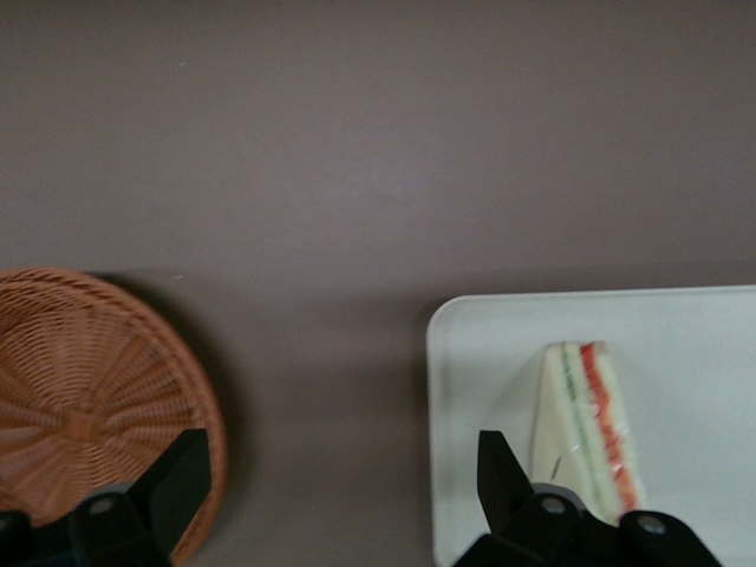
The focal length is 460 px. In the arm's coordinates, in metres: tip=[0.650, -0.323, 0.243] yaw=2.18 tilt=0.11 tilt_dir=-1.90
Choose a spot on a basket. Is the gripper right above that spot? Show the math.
Basket: pixel (100, 383)
Spot straight below the gripper: (383, 327)
Offset right in the picture ~ -0.252 m
Offset up in the picture ~ -0.048 m
Picture right, in the arm's axes = (cos(yaw), sin(yaw)) = (cos(2.18), sin(2.18)) = (-0.572, 0.820)
Picture up, in the arm's axes = (-sin(yaw), cos(yaw)) = (-0.820, -0.572)
Move = offset right * picture right + offset up * picture up = -0.252 * (-0.572, 0.820) + (-0.048) * (-0.820, -0.572) = (0.184, -0.179) m
New position = tip + move = (0.650, -0.323) + (0.184, -0.179) = (0.834, -0.502) m
Length of the move = sqrt(0.184**2 + (-0.179)**2) = 0.257 m
Lined up (within 0.02 m)? 0.257 >= 0.02, so no
